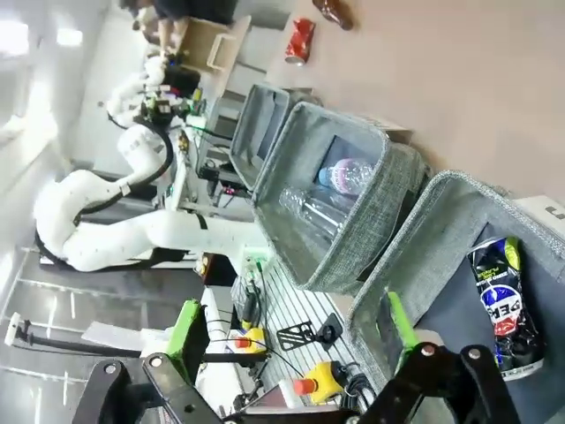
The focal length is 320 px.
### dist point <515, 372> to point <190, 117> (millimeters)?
2473 millimeters

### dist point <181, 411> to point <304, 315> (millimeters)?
768 millimeters

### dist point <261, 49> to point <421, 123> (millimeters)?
2388 millimeters

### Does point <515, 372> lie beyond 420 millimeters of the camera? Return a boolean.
false

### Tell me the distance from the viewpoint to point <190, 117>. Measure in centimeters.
231.3 centimeters

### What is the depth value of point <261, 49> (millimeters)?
2396 millimeters

